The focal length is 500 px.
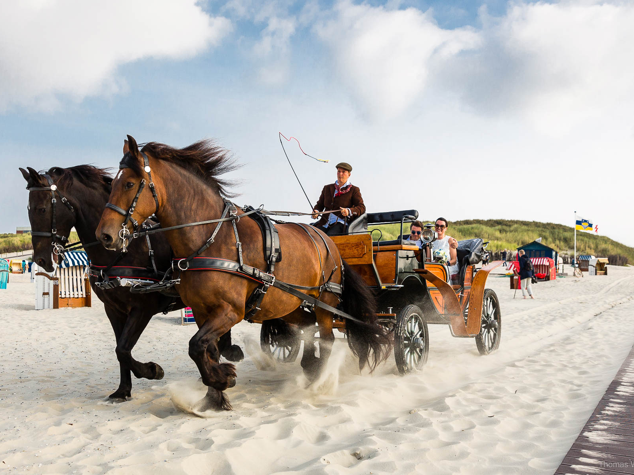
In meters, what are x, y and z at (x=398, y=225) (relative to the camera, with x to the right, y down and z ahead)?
(7.25, -1.04, 44.66)

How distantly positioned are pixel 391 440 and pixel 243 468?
1069mm

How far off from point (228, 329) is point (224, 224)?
87 centimetres

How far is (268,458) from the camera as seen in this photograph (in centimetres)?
324

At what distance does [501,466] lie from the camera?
3062mm

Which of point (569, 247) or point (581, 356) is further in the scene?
point (569, 247)

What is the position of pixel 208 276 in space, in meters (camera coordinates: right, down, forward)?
(-0.84, 0.31, 3.86)

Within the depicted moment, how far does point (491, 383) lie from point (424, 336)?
3.27 ft

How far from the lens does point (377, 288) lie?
596cm

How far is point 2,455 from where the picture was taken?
325cm

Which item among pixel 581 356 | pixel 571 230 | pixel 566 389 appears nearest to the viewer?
pixel 566 389

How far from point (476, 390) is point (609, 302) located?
13925 millimetres

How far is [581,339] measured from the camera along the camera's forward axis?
335 inches

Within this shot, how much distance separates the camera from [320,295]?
518cm

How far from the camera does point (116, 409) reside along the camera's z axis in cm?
436

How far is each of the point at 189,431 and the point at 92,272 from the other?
1.76m

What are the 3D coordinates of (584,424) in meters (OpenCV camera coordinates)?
(2.01, 1.41, 3.80)

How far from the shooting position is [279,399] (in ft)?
15.7

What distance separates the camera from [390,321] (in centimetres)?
601

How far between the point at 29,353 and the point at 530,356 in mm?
7471

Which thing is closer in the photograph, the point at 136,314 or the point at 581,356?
the point at 136,314

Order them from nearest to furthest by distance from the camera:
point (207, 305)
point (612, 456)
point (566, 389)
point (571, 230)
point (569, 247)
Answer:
1. point (612, 456)
2. point (207, 305)
3. point (566, 389)
4. point (569, 247)
5. point (571, 230)

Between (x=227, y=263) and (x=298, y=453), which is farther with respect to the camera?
(x=227, y=263)
